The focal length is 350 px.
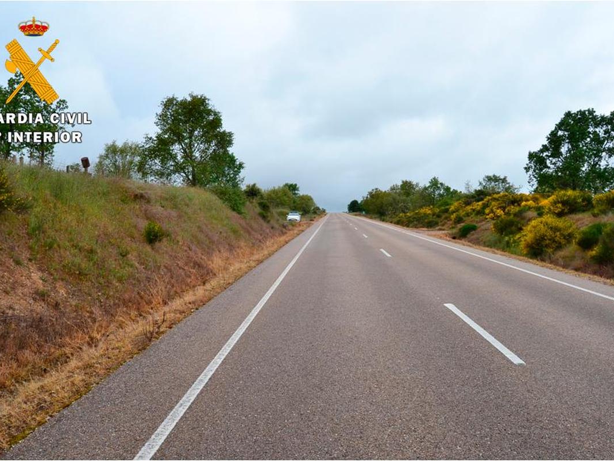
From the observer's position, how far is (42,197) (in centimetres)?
936

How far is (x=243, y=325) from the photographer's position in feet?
19.0

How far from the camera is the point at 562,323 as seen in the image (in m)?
5.71

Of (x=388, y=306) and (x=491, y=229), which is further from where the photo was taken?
(x=491, y=229)

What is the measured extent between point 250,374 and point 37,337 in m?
3.95

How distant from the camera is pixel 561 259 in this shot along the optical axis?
15287mm

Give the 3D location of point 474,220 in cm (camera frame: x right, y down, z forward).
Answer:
(1591, -95, 3422)

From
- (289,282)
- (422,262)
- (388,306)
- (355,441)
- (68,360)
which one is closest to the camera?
(355,441)

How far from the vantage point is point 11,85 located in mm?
16726

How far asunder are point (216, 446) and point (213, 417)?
394 mm

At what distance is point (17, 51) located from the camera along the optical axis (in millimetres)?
9560

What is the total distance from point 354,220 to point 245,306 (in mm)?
63819

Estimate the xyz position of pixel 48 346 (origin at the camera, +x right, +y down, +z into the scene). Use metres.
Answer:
(-4.03, 1.80, 5.36)

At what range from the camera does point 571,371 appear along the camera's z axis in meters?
4.02

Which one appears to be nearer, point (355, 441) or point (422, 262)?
point (355, 441)

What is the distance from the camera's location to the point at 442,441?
9.21 ft

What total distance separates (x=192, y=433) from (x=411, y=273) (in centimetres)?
857

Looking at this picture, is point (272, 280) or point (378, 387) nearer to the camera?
point (378, 387)

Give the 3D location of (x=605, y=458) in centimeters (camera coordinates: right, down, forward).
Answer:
(216, 166, 265)

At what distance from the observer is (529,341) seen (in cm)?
494

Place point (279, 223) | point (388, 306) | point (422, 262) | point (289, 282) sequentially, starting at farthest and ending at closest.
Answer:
point (279, 223)
point (422, 262)
point (289, 282)
point (388, 306)

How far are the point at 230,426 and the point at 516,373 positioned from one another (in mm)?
3099

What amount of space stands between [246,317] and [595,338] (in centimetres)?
525
